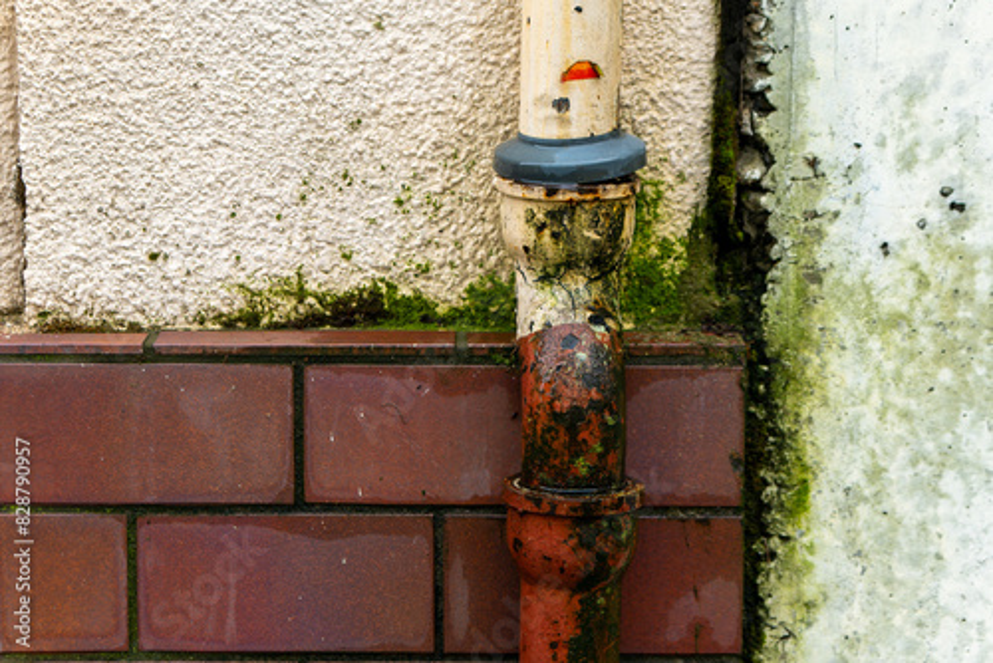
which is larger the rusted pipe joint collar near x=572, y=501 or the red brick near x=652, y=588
The red brick
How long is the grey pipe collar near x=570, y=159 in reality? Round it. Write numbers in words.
Twelve centimetres
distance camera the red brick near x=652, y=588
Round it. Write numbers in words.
One hundred twenty-one centimetres
